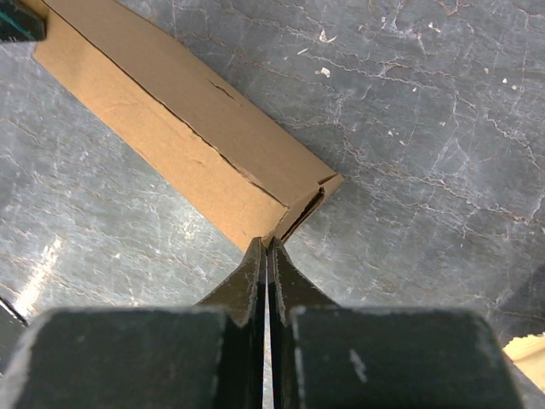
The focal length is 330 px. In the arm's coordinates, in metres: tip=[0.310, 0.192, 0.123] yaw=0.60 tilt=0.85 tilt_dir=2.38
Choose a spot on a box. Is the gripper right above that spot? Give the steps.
Box: pixel (188, 145)
Where the gripper would land: (300, 220)
Error right in the picture ~ -0.040 m
Error up in the picture ~ 0.047 m
Picture right, in the arm's axes = (cos(yaw), sin(yaw)) = (cos(0.60), sin(0.60)) = (0.825, 0.565)
Picture up, in the arm's axes = (-sin(yaw), cos(yaw)) = (-0.565, 0.825)
Move = error right * picture right + error up * picture up = -0.040 * (0.825, 0.565) + 0.047 * (-0.565, 0.825) = (-0.060, 0.016) m
New position = tip + move = (0.310, 0.192) + (-0.060, 0.016) = (0.250, 0.208) m
Distance to move = sqrt((-0.060)**2 + 0.016**2) = 0.062 m
Lined up (within 0.02 m)? 0.062 >= 0.02, so no
